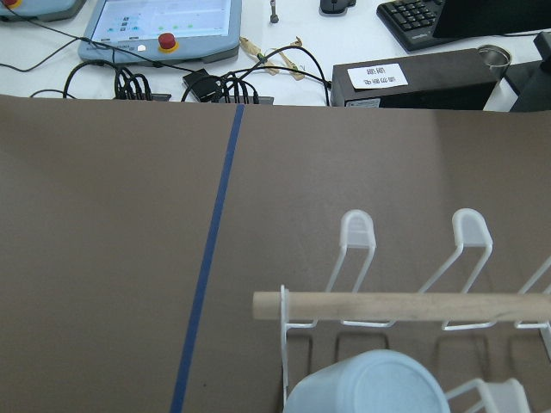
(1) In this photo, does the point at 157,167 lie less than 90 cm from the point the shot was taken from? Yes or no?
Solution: yes
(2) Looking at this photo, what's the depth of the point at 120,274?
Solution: about 40.0 cm
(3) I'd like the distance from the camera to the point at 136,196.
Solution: about 45.0 cm
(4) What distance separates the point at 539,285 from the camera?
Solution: about 37.3 cm
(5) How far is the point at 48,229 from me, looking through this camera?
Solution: about 43.2 cm
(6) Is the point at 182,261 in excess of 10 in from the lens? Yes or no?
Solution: yes
